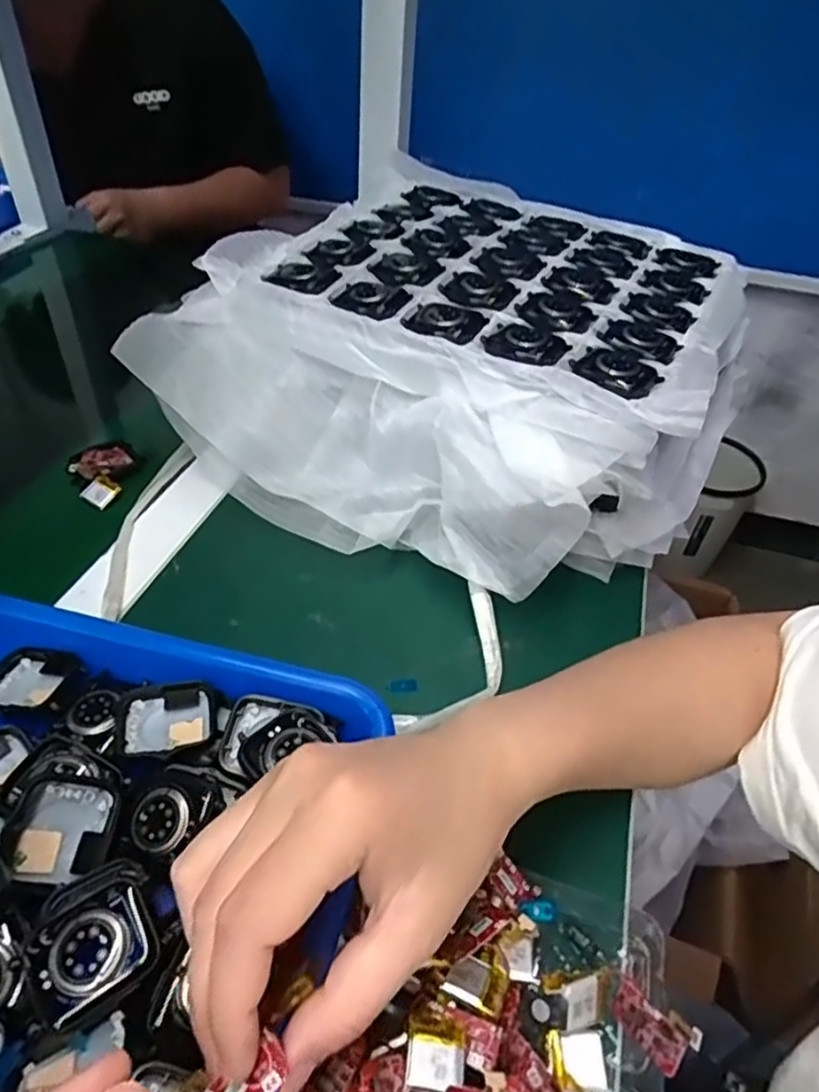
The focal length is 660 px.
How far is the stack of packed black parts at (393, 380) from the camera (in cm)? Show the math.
Opposite edges: (122, 332), (698, 499)
True size: about 43.2 cm
Size in the image = sqrt((698 - 122)^2 + (499 - 332)^2) = 600 px
Depth = focal length * true size / size in the image = 660 * 43.2 / 600 = 47.5 cm
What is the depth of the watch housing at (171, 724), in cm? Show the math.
Opposite edges: (117, 719), (215, 719)
True size: about 4.4 cm
Size in the image = 215 - 117 = 98 px
Depth = focal length * true size / size in the image = 660 * 4.4 / 98 = 29.6 cm
